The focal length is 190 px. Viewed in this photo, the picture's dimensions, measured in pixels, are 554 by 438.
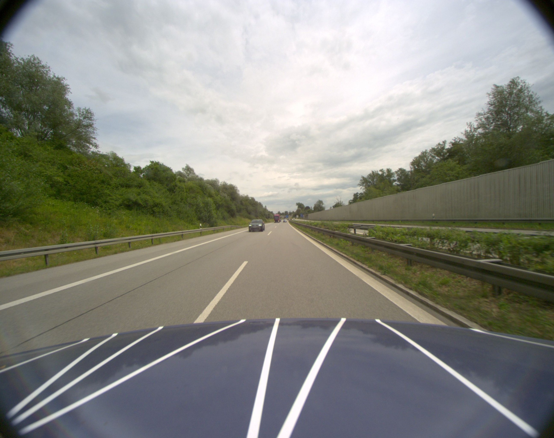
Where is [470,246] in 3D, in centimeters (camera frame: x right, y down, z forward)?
(423, 55, 427)

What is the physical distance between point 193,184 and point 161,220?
23.8m

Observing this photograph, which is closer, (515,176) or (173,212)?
(515,176)

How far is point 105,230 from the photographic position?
48.1ft

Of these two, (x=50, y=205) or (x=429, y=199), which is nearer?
(x=50, y=205)

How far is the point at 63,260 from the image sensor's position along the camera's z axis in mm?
10117

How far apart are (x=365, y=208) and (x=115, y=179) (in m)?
41.7

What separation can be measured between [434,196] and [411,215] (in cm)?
467

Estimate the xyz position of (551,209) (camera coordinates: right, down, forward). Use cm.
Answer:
(1863, -79, 1328)

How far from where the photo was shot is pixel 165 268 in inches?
275

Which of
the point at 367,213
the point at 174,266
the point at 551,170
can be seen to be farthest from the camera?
the point at 367,213

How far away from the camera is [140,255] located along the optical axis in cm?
980

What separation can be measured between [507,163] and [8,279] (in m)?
32.6

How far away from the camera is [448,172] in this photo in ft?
82.0

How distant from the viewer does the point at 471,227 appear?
1649 cm

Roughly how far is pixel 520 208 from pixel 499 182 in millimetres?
2604

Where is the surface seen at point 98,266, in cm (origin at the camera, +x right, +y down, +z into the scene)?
(-709, 180, 769)

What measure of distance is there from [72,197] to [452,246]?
2587 cm

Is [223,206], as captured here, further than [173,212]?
Yes

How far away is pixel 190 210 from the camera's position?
29983 millimetres

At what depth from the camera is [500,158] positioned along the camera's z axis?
60.0 feet

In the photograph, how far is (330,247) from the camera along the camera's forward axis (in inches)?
385

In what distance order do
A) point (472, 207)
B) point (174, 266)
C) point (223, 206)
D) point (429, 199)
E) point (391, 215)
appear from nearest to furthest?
1. point (174, 266)
2. point (472, 207)
3. point (429, 199)
4. point (391, 215)
5. point (223, 206)
